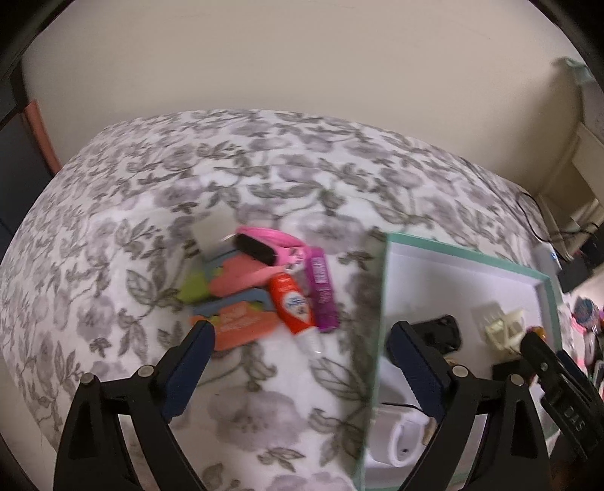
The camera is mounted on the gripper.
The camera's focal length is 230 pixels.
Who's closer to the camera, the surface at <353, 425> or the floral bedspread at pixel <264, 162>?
The surface at <353, 425>
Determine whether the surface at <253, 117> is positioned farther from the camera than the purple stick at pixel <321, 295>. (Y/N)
Y
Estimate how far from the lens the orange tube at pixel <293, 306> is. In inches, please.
7.2 inches
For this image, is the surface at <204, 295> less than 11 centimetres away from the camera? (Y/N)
N
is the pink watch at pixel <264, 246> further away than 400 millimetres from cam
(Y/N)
N
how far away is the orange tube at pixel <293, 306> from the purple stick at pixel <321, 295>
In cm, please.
3.0 centimetres
